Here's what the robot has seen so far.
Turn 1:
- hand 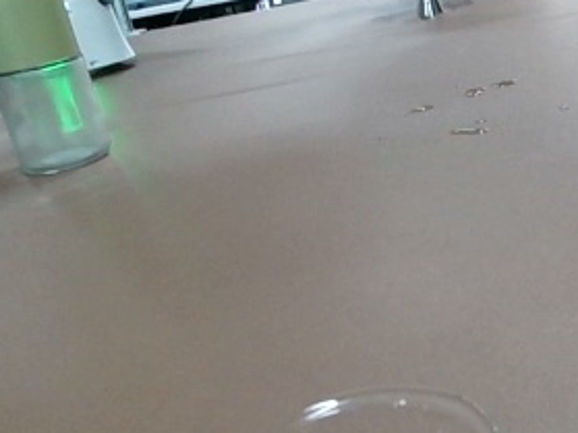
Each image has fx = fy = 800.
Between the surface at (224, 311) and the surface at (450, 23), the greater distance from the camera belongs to the surface at (450, 23).
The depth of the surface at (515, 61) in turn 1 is 71.4cm.
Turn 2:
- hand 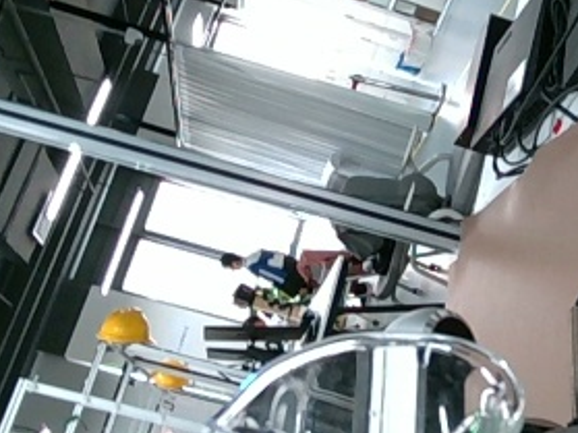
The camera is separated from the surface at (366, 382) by 17.0cm.
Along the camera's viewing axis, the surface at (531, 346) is 82.1cm out.
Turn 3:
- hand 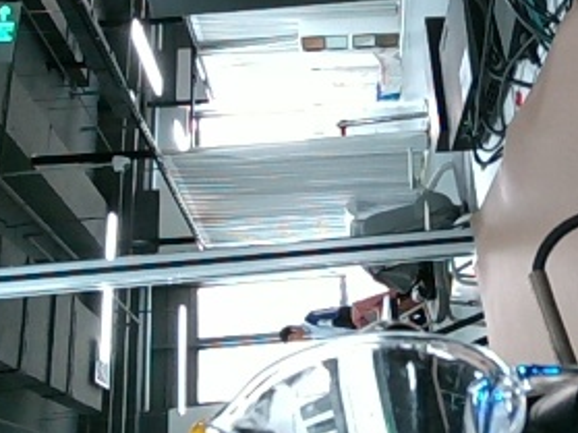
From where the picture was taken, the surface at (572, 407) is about 24.3cm away.
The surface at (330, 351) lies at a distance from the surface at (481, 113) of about 92.3cm.
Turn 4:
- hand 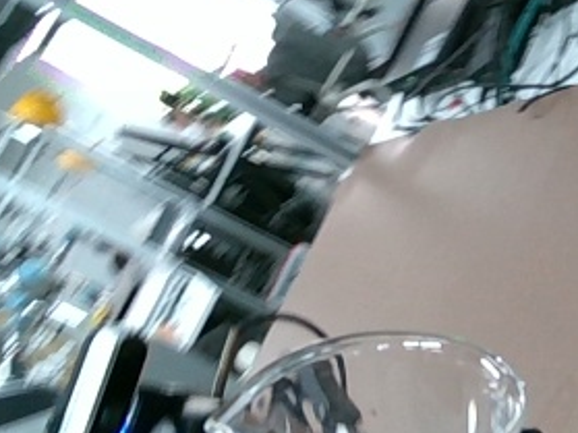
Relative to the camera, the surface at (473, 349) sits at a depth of 15.6cm.
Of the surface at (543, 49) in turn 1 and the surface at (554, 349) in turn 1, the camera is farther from the surface at (543, 49) in turn 1.
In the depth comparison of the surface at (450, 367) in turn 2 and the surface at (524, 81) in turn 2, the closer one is the surface at (450, 367) in turn 2.
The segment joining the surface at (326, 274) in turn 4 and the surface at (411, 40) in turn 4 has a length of 40.2cm.
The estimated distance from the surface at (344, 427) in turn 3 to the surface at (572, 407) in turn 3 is 10.6cm.
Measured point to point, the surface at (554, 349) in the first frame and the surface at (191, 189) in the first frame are 33.3cm apart.
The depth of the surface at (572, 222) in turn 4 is 62.0cm.
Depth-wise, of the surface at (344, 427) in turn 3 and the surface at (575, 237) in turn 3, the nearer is the surface at (344, 427) in turn 3.
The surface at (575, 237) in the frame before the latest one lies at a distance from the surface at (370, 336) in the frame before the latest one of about 64.2cm.
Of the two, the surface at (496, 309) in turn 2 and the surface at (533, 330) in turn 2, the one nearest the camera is the surface at (533, 330) in turn 2.
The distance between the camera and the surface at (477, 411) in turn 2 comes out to 15.9cm.
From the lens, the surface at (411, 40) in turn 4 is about 128.9cm away.
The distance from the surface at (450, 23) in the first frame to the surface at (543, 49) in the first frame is 28.2cm.
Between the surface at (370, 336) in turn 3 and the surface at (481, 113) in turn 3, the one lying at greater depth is the surface at (481, 113) in turn 3.
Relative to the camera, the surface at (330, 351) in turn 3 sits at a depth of 16.9cm.
